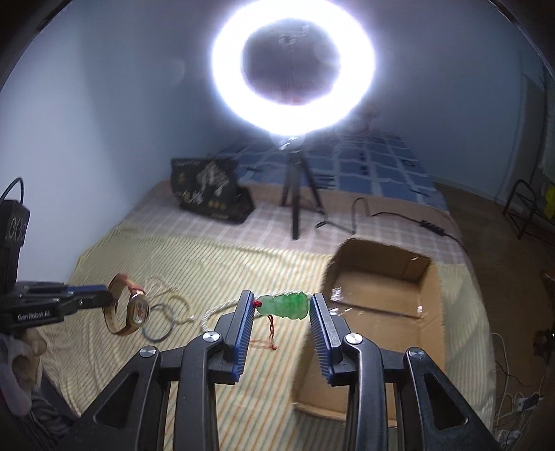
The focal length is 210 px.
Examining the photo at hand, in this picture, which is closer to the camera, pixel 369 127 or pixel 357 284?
pixel 357 284

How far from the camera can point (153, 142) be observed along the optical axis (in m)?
0.604

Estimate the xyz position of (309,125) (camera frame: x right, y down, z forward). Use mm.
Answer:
(53, -204, 334)

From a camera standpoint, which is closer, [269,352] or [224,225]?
[269,352]

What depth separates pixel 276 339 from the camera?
11.00 inches

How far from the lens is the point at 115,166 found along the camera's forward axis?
0.482 m

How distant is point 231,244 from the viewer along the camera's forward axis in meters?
0.434

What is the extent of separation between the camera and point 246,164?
2.656 feet

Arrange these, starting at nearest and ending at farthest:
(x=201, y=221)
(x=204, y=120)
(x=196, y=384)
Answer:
(x=196, y=384)
(x=201, y=221)
(x=204, y=120)

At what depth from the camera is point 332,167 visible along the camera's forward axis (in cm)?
75.6

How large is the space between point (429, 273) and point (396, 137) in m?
1.293

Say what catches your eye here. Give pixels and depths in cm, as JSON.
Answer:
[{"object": "open cardboard box", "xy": [381, 298], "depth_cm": 30.6}, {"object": "green jade pendant", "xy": [284, 304], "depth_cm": 11.9}]

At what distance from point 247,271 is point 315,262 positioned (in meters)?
0.123

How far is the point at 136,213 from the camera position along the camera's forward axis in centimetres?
56.6

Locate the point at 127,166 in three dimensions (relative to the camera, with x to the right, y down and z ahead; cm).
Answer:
(-48.8, -23.9, 52.8)

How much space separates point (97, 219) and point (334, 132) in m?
1.116

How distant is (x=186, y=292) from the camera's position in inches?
13.68

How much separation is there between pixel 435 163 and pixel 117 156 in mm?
1962
